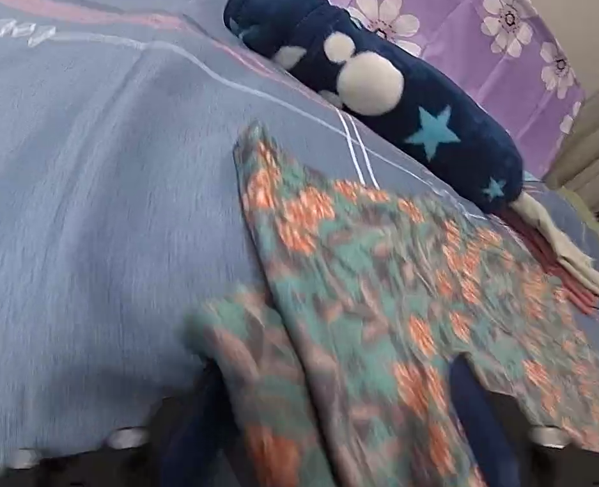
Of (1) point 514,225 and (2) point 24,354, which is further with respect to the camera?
(1) point 514,225

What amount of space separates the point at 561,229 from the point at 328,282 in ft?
3.10

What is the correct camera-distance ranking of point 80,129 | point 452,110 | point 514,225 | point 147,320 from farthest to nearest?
1. point 514,225
2. point 452,110
3. point 80,129
4. point 147,320

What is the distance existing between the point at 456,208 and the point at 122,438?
0.958 feet

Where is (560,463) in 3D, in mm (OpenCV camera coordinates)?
(51, 44, 57)

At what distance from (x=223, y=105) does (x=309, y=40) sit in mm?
174

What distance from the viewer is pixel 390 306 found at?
158mm

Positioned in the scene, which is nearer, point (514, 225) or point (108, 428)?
point (108, 428)

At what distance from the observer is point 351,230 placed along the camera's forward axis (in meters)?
0.18

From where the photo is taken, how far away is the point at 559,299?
0.38 meters

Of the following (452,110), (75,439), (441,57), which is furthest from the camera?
(441,57)

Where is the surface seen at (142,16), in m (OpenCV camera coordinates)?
(-0.109, -0.152, 0.219)

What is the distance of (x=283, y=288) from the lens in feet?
0.42

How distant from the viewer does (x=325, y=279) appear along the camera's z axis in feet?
0.48

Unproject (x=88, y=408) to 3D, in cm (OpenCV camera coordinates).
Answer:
(-5.4, 4.0, 8.2)

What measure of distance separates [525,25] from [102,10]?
1.24 meters

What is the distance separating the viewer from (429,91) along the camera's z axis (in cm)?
34.1

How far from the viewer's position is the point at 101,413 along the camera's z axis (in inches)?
3.25

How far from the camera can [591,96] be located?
1338 mm

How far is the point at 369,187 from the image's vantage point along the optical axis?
223mm

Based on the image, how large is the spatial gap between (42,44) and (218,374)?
196mm

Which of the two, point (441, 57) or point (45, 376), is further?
point (441, 57)

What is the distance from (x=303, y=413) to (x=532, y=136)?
54.69 inches
